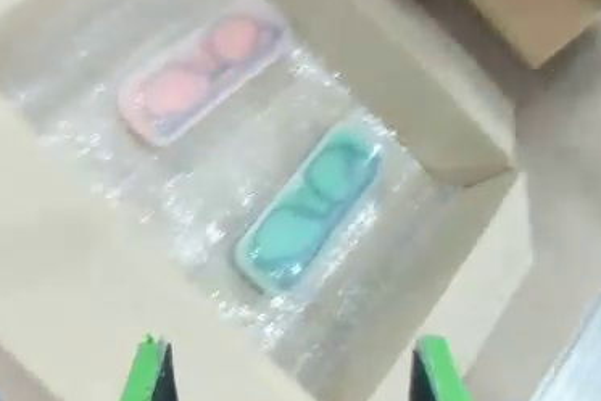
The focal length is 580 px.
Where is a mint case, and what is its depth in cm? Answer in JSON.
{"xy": [313, 208], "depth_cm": 47.4}
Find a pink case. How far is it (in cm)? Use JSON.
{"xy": [200, 78], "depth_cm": 48.9}
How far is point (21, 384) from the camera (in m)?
0.390
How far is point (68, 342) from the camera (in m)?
0.361
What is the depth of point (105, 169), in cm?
44.7
